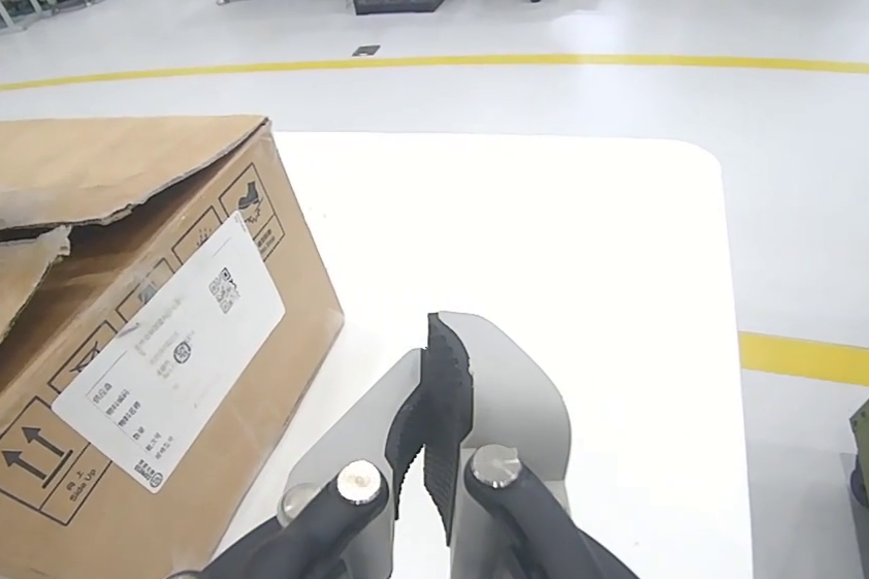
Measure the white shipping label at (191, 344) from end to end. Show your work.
True size: about 12.5 cm
Edges: (102, 451), (262, 261)
Apparent size = sqrt((262 - 102)^2 + (451 - 261)^2) = 248 px
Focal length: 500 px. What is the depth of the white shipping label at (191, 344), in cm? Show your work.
Depth = focal length * true size / apparent size = 500 * 12.5 / 248 = 25.2 cm
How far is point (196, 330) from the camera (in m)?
0.246
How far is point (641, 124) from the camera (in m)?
1.610
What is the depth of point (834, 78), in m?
1.643
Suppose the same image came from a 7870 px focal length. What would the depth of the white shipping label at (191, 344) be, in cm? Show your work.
Depth = focal length * true size / apparent size = 7870 * 12.5 / 248 = 396.7 cm
